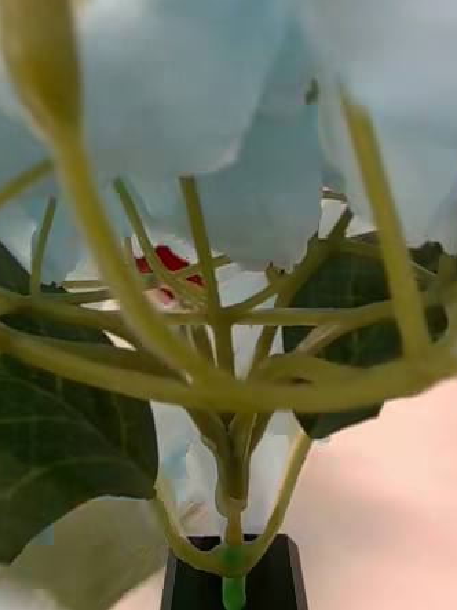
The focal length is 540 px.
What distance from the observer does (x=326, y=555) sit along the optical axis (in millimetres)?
286

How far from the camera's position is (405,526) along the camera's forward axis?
0.260m

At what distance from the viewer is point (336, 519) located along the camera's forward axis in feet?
0.918

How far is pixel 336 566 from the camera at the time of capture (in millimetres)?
284

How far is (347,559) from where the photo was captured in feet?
0.919

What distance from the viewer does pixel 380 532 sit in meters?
0.268

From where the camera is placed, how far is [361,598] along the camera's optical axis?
278 millimetres

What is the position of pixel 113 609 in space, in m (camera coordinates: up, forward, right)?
(-0.212, 0.383, -0.080)

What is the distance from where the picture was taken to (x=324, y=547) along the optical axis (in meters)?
0.287

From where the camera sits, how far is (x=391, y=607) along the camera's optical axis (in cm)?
26.9
